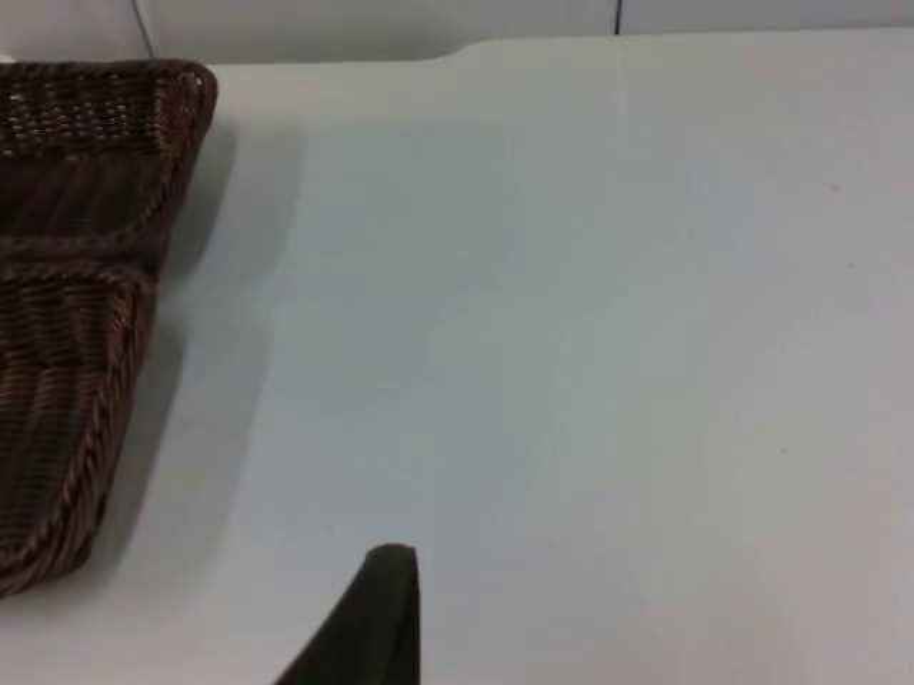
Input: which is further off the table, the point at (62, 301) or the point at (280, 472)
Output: The point at (62, 301).
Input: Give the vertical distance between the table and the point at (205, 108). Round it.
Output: 7 cm.
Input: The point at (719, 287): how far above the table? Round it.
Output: 0 cm.
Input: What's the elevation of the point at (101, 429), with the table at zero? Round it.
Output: 6 cm.
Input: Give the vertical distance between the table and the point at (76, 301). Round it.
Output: 5 cm.
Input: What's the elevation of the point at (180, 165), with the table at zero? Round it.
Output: 7 cm.
